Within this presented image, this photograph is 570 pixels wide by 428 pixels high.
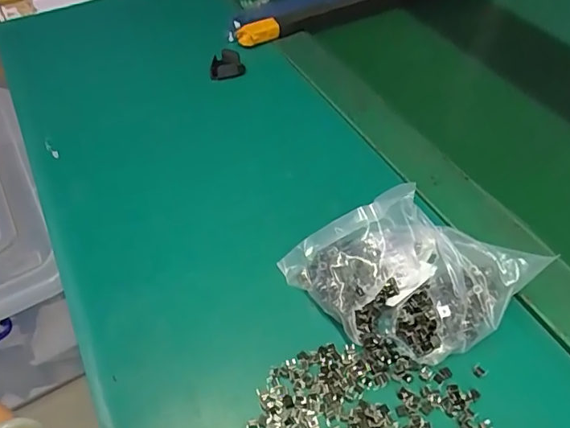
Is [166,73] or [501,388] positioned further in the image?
[166,73]

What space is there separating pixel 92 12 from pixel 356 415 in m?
0.66

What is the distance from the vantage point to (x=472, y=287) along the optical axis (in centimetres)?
35.0

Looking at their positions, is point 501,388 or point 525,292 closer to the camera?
point 501,388

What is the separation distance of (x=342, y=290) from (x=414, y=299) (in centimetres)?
4.9

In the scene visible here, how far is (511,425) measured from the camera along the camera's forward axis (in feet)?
1.04

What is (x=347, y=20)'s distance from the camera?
2.096ft

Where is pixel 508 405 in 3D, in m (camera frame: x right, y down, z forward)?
(0.143, 0.123, 0.325)

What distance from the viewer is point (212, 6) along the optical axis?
31.30 inches

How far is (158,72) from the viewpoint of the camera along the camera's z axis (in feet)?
3.00

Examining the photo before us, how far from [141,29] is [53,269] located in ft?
1.39

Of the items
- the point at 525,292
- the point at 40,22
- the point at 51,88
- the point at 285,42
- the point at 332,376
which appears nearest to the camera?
the point at 332,376

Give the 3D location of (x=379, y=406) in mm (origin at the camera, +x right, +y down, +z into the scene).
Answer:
(60, 123, 318)

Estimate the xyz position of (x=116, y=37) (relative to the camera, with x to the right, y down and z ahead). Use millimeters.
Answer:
(-275, -288, 781)

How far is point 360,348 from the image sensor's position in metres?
0.34

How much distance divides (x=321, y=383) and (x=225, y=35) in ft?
1.47

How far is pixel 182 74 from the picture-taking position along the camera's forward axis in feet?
3.00

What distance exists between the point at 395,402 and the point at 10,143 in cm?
99.2

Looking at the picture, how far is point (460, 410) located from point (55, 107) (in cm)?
93.3

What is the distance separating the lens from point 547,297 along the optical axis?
0.36 m

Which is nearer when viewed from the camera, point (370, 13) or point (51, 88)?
point (370, 13)

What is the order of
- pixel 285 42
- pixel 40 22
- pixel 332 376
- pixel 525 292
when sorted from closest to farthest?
1. pixel 332 376
2. pixel 525 292
3. pixel 285 42
4. pixel 40 22

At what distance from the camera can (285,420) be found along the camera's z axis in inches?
12.17
